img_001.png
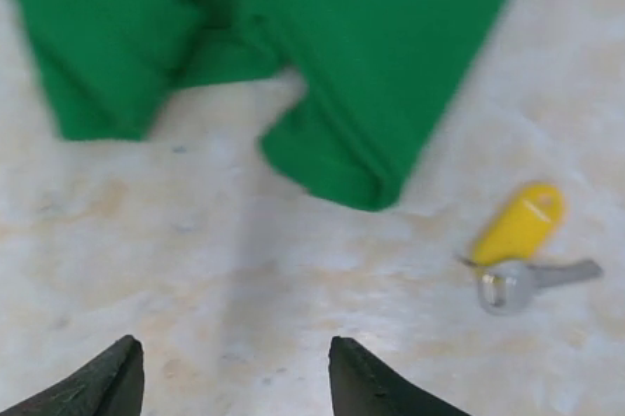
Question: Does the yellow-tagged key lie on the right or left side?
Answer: Right

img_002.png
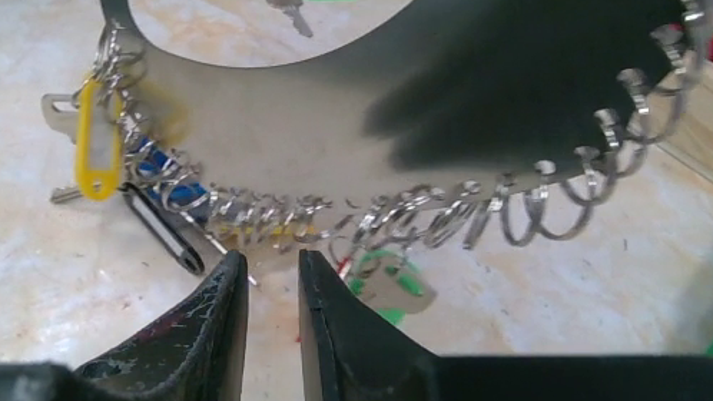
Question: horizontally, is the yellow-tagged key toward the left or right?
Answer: Left

